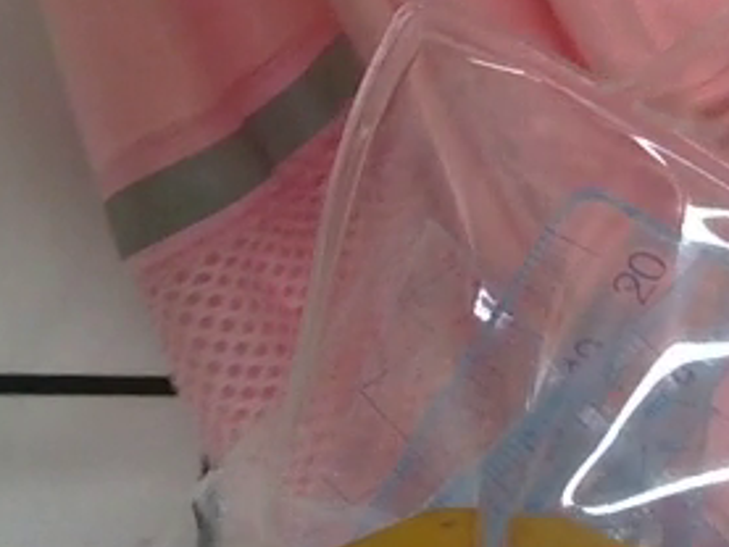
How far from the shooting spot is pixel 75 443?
201 mm

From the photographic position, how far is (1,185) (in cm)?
20.2

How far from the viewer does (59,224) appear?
0.671ft

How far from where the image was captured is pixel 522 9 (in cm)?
14.5

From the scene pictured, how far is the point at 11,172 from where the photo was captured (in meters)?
0.203

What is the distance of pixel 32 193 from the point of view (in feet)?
0.669

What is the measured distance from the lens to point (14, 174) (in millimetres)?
203

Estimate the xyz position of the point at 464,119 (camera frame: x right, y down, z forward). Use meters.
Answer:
(0.012, -0.019, 0.124)

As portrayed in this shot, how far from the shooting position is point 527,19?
0.474ft
